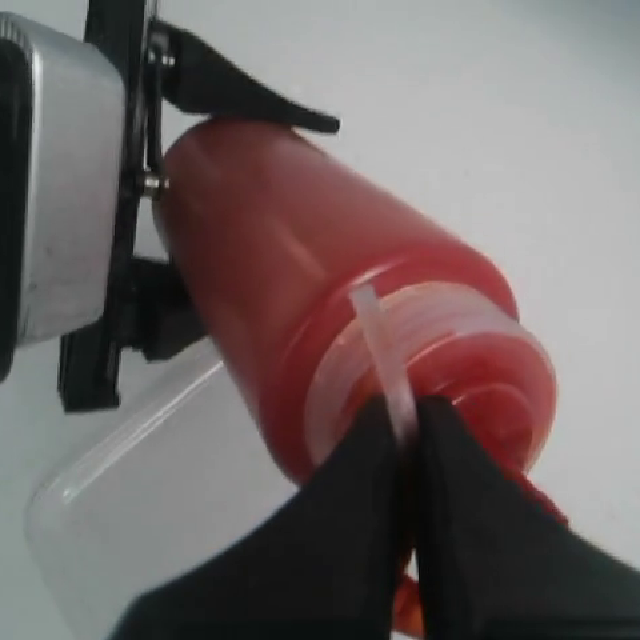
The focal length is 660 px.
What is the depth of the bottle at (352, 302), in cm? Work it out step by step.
Real size ≈ 6.2 cm
Endpoints: (228, 366), (464, 245)
Size in the image = sqrt((464 - 228)^2 + (366 - 245)^2) = 265 px
Distance = focal length * real size / size in the image = 660 * 6.2 / 265 = 15.4 cm
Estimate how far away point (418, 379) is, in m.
0.124
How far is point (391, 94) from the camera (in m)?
0.523
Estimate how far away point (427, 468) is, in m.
0.091
